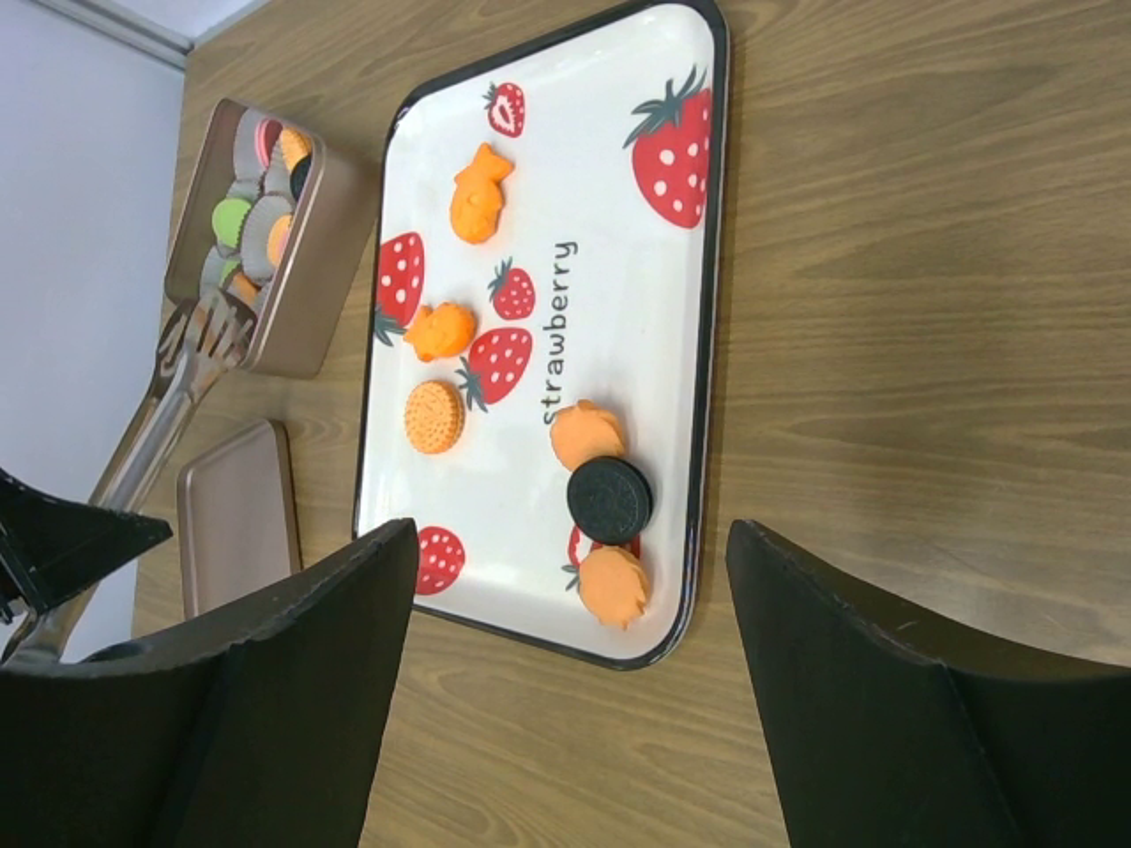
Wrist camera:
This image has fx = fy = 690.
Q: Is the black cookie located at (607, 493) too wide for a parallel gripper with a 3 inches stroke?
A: nope
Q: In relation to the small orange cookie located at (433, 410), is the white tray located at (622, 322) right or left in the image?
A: right
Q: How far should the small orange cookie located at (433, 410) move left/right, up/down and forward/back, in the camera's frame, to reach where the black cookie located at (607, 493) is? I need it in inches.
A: right: 4.2 inches; down: 1.7 inches; back: 3.8 inches
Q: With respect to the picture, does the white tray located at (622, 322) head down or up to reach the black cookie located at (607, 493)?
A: down
